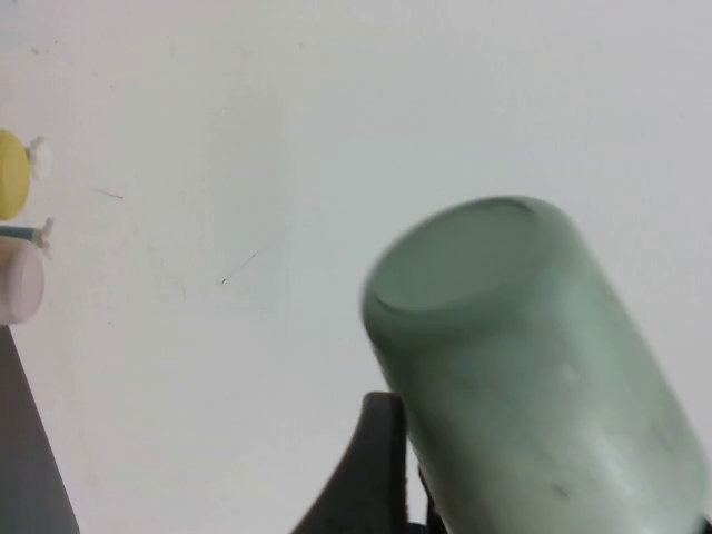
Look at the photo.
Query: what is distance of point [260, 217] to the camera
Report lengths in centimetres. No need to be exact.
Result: approx. 52 centimetres
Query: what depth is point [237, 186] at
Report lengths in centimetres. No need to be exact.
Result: approx. 52 centimetres
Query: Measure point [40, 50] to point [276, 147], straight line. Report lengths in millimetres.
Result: approx. 198 millimetres
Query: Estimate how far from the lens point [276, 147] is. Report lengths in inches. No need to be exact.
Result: approx. 20 inches
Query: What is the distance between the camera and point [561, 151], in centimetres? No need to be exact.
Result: approx. 49 centimetres
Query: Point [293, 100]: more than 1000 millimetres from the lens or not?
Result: no
